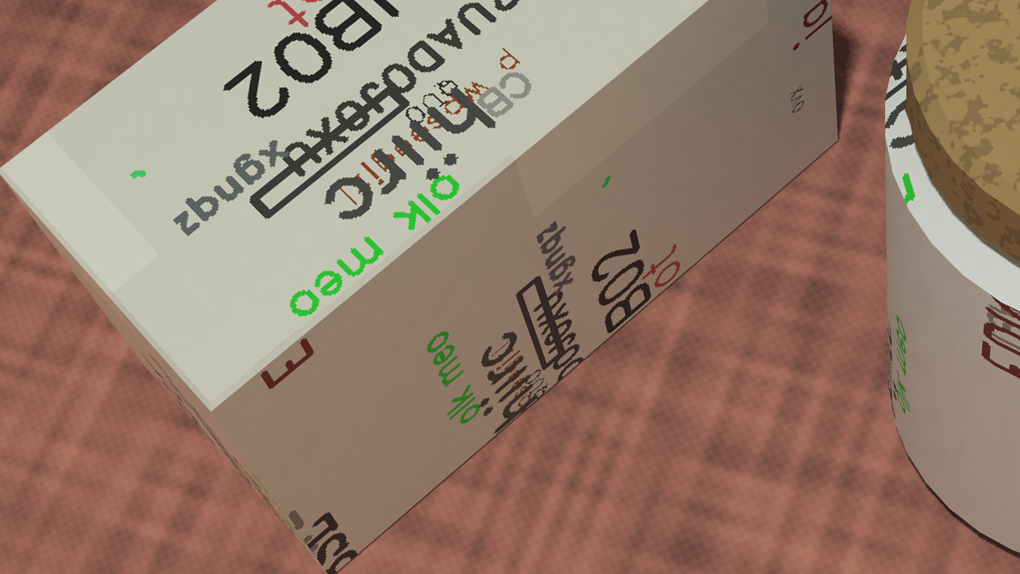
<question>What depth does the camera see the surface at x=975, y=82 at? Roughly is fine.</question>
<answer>~25 centimetres</answer>
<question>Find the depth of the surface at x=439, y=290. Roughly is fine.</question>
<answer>~31 centimetres</answer>
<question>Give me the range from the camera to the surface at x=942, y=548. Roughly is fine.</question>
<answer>~33 centimetres</answer>
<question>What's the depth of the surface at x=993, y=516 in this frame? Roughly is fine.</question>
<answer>~31 centimetres</answer>
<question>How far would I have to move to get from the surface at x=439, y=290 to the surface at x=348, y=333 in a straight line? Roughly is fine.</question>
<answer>~2 centimetres</answer>
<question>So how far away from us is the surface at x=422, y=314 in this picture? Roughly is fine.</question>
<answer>~31 centimetres</answer>
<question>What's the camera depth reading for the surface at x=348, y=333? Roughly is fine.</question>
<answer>~30 centimetres</answer>
